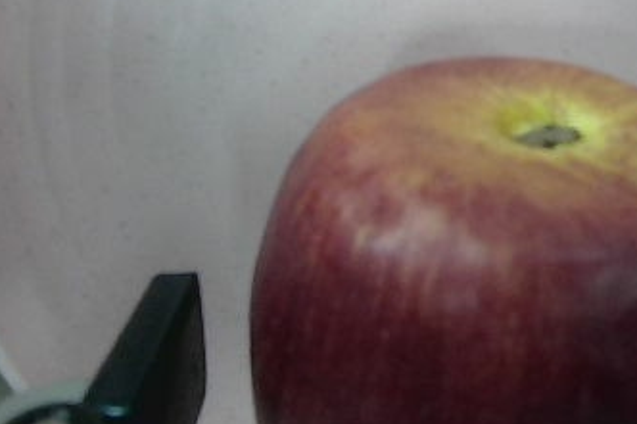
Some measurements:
| camera-to-apple at pixel column 501, row 313 distance (inches) | 4.0 |
